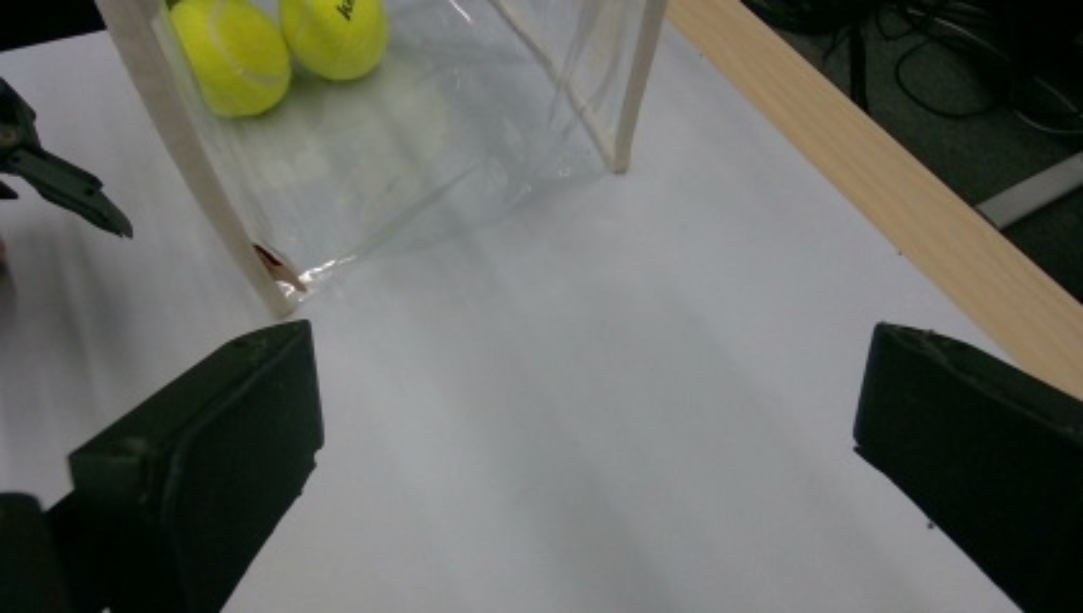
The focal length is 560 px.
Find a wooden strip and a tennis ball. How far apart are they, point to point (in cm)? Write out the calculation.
Wooden strip: at (1002, 289), depth ≈ 35.4 cm
Tennis ball: at (335, 31), depth ≈ 33.9 cm
Offset in the image plane ≈ 45.1 cm
Depth offset = 35.4 − 33.9 = 1.5 cm
Total distance = √(offset in the image plane² + depth offset²) = √(45.1² + 1.5²) = 45.1 cm
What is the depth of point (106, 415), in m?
0.264
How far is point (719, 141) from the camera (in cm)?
37.2
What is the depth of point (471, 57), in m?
0.395
